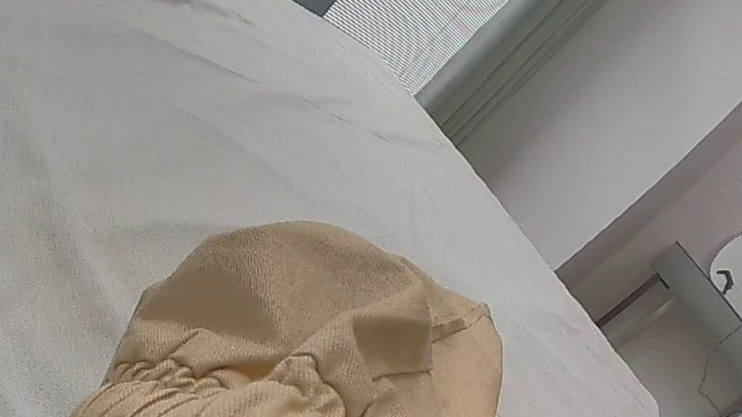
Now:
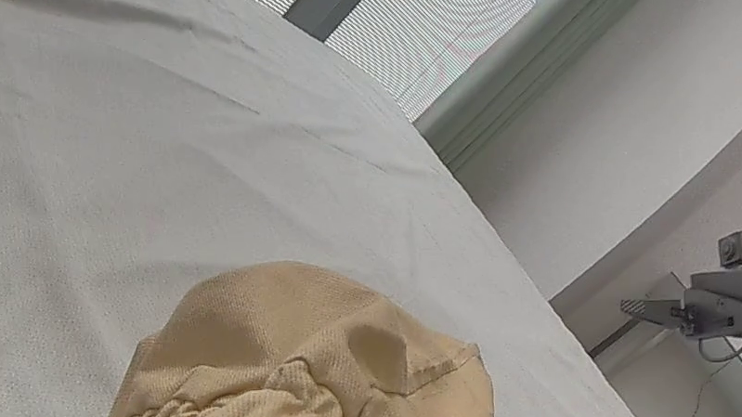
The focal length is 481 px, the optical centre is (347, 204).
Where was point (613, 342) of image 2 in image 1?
[618, 313]
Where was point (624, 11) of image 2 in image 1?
out of view
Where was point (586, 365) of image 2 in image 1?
[592, 332]
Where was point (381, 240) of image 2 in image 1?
[382, 205]
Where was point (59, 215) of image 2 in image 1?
[62, 176]
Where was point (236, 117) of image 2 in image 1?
[235, 87]
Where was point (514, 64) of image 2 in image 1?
[515, 36]
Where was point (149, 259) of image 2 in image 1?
[151, 219]
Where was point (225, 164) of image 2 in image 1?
[224, 131]
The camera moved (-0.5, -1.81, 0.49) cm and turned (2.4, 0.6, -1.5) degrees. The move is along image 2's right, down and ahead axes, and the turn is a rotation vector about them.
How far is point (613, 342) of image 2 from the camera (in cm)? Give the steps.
In image 1: (618, 313)
Lens distortion: too large to triangulate
Depth ≈ 232.8 cm
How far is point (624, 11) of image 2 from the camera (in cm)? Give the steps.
In image 1: out of view, so can't triangulate
Depth ≈ 196.2 cm
